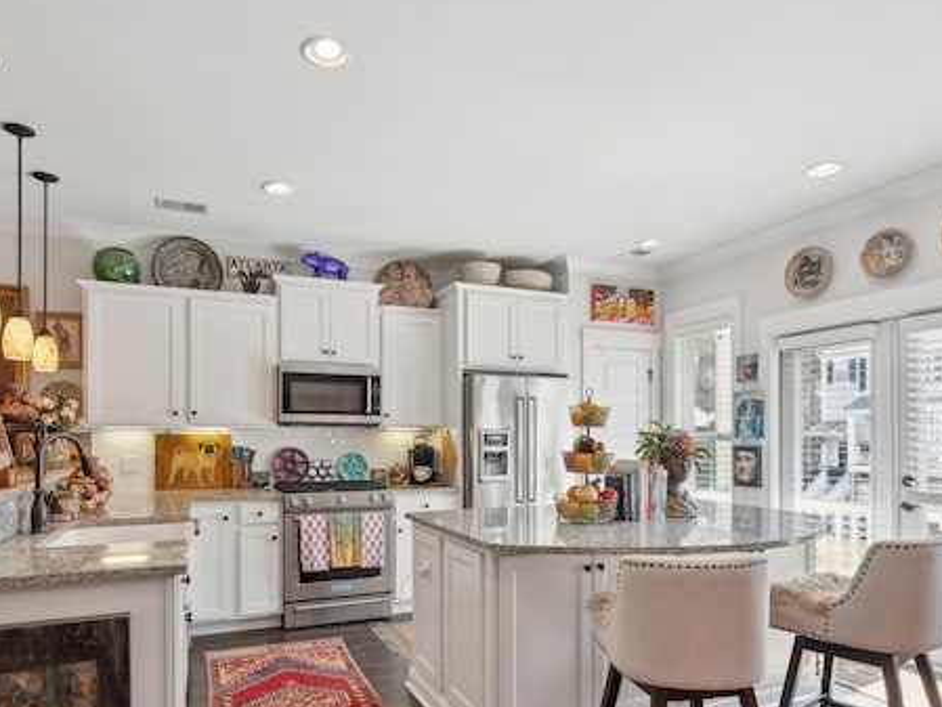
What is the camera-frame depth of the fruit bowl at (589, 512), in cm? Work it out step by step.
Edge pixels: (557, 511), (616, 511)
Actual size across the view ≈ 27.4 cm
Size in the image = 616 − 557 = 59 px
Focal length ≈ 630 px
Depth = focal length × actual size ÷ size in the image = 630 × 27.4 ÷ 59 = 292.6 cm
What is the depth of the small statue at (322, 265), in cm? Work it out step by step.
Edge pixels: (300, 259), (349, 274)
Actual size across the view ≈ 37.9 cm
Size in the image = √((349 − 300)² + (274 − 259)²) = 51 px
Depth = focal length × actual size ÷ size in the image = 630 × 37.9 ÷ 51 = 468.2 cm
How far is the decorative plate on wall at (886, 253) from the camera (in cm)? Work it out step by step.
Edge pixels: (860, 253), (912, 253)
Actual size across the view ≈ 30.5 cm
Size in the image = 912 − 860 = 52 px
Depth = focal length × actual size ÷ size in the image = 630 × 30.5 ÷ 52 = 369.5 cm
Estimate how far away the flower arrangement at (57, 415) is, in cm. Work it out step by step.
Edge pixels: (34, 408), (80, 408)
Actual size across the view ≈ 23.5 cm
Size in the image = 80 − 34 = 46 px
Depth = focal length × actual size ÷ size in the image = 630 × 23.5 ÷ 46 = 321.8 cm
